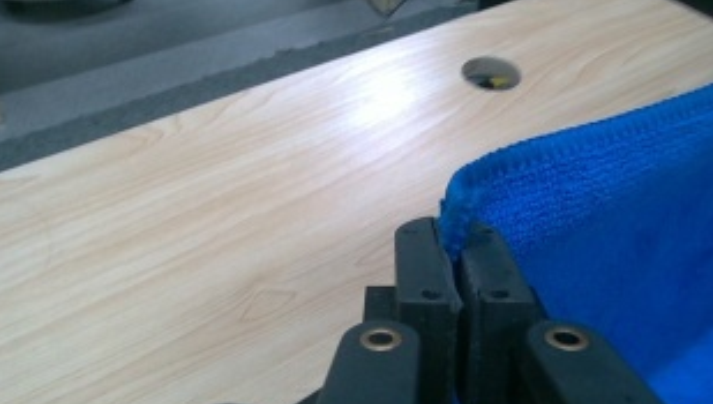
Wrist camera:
What's the range from the camera to the surface at (102, 188)? Reply in plain English.
Somewhere near 33.3 cm.
What's the range from the camera to the surface at (407, 388)? Reply in plain English.
Somewhere near 5.9 cm.
What's the range from the camera to the surface at (711, 33)? Reply in plain English.
Somewhere near 45.7 cm.
What's the range from the camera to the surface at (259, 292)? Reply in plain English.
Somewhere near 27.6 cm.
What's the range from the camera to the surface at (566, 197)? Reply in plain English.
Somewhere near 11.2 cm.
What's the range from the camera to the surface at (54, 208)? Reply in plain English.
Somewhere near 32.1 cm.
What's the distance from my viewpoint to the surface at (296, 342)? Reply in plain English.
Close to 25.5 cm.
From the surface at (407, 388), how far is the surface at (259, 292)? Reply in plain English.
Around 22.6 cm.
